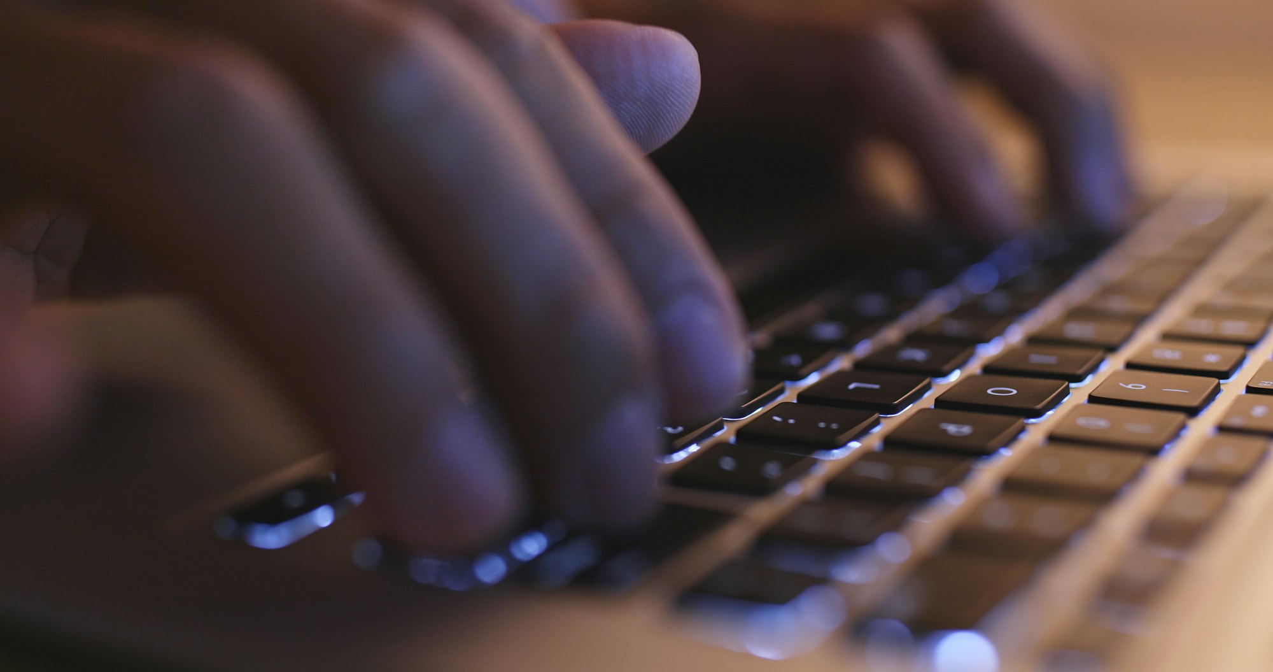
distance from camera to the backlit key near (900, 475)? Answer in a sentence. Its depth is about 16.5 centimeters.
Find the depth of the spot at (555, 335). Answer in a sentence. I'd estimate 15.9 centimeters.
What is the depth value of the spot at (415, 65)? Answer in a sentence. It's about 15.9 centimeters away.
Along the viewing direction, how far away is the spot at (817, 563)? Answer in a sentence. The camera is 14.6 centimeters from the spot at (817, 563).
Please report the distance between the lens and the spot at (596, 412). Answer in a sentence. The camera is 15.8 centimeters from the spot at (596, 412).
